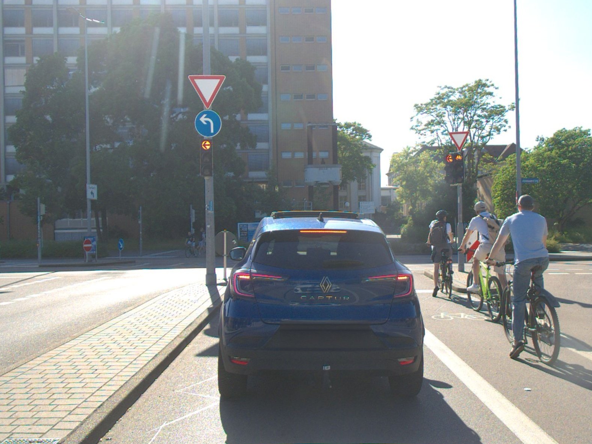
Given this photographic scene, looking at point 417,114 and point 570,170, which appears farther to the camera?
point 417,114

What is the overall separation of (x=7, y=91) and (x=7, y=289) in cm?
7191

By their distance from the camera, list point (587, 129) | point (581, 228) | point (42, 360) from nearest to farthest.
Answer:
1. point (42, 360)
2. point (587, 129)
3. point (581, 228)

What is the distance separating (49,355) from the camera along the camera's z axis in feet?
21.1

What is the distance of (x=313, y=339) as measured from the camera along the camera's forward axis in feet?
15.9

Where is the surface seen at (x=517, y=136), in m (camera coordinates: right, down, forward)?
(9.36, -3.43, 25.35)

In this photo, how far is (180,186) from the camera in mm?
51889

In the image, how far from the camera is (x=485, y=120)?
63.8 m

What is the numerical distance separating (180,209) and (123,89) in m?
15.2

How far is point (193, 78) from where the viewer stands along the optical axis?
13.8 m

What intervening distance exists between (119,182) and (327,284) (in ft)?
154

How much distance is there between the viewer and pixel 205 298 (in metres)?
11.3

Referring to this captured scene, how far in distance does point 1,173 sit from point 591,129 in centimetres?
6867

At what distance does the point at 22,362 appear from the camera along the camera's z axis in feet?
22.3

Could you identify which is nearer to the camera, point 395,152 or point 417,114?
point 417,114

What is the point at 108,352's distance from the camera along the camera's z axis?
21.8ft

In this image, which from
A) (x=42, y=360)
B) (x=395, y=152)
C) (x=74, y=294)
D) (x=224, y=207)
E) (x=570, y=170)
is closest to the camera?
(x=42, y=360)

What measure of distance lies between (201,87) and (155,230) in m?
39.6

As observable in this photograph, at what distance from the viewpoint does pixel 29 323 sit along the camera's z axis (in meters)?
9.73

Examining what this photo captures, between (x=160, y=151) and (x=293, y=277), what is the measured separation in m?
48.0

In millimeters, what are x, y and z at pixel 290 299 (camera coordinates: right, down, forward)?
(-44, 597, 4917)

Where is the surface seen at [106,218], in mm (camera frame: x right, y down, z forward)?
(-17353, -362, 56450)

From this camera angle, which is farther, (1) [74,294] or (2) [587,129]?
(2) [587,129]
